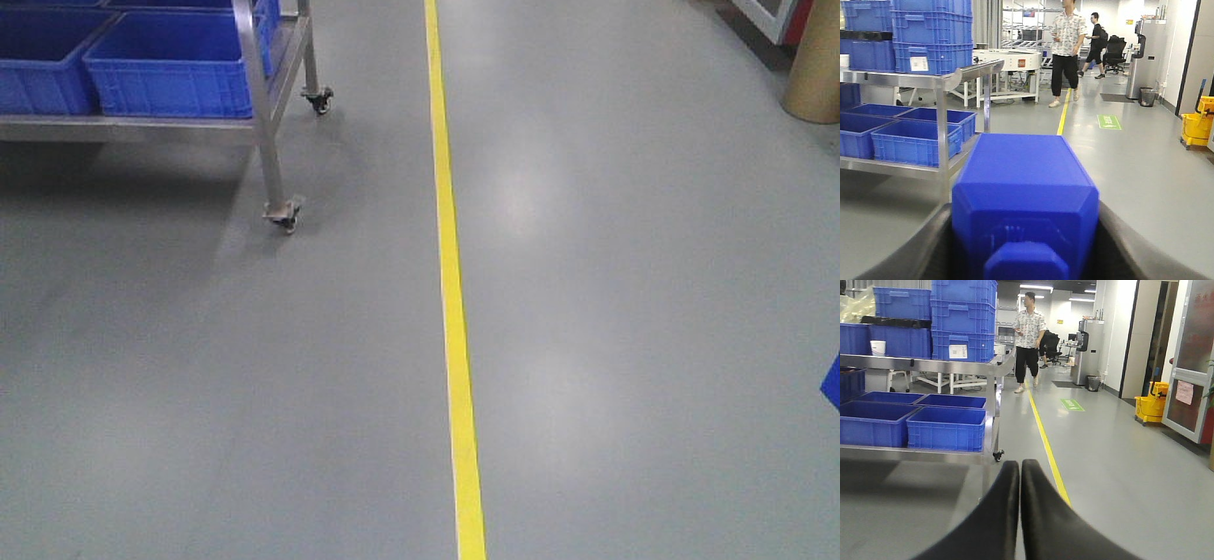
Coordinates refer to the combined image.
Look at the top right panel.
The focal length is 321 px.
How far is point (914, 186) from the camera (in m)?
2.310
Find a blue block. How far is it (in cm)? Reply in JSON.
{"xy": [1023, 188], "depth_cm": 10.3}
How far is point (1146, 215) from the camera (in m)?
2.106
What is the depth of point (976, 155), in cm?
12.4
